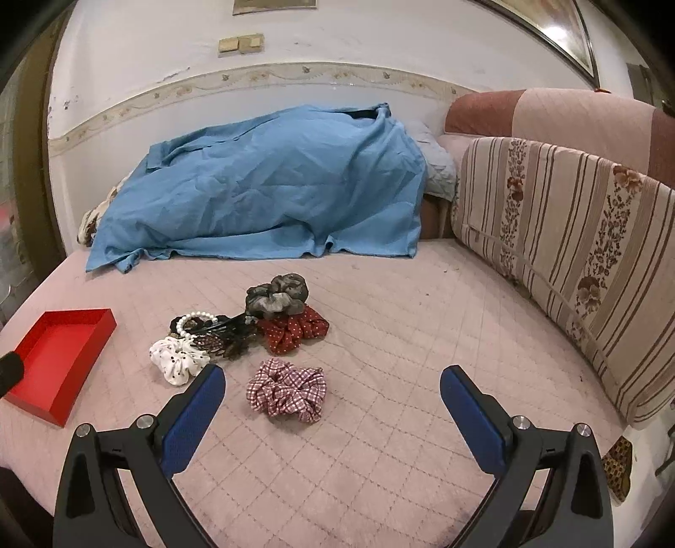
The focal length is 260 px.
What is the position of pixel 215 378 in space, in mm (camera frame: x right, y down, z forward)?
(-50, 37, 97)

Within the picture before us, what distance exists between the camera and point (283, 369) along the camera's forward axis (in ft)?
0.907

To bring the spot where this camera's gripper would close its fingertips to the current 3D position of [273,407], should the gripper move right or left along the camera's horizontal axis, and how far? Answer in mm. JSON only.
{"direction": "left", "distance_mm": 62}

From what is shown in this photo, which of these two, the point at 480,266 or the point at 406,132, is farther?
the point at 406,132

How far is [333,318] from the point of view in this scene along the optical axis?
405mm

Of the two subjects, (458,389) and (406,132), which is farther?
(406,132)

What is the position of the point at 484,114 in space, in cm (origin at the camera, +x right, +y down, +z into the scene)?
(48.2, -56.4, 57.5)

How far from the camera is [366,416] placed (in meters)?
0.254

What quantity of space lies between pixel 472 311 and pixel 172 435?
46.5 centimetres

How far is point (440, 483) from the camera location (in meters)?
0.179

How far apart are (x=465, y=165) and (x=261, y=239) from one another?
1.926 feet

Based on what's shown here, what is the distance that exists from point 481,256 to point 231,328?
0.617 meters

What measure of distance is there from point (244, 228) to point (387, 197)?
1.231 ft

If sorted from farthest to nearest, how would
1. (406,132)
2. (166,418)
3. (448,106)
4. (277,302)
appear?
(448,106)
(406,132)
(277,302)
(166,418)

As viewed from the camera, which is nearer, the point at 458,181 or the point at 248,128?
the point at 458,181

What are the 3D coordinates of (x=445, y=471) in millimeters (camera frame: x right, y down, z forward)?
(110, 177, 189)

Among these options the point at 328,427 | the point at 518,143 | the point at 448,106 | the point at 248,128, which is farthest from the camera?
the point at 448,106

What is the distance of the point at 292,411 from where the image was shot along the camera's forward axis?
22.8 centimetres

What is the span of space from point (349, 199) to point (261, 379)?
0.501m

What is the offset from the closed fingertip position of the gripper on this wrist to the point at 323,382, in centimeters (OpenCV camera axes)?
(-1.2, 6.6, 14.7)

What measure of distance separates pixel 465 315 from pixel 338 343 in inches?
8.99

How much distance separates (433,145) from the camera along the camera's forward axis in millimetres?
675

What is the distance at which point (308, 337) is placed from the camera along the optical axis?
36.5 centimetres

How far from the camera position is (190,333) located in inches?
13.16

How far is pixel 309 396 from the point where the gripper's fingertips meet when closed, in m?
0.148

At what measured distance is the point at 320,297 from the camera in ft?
1.489

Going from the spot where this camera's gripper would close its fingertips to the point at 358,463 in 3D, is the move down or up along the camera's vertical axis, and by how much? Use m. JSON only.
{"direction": "down", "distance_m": 0.128}
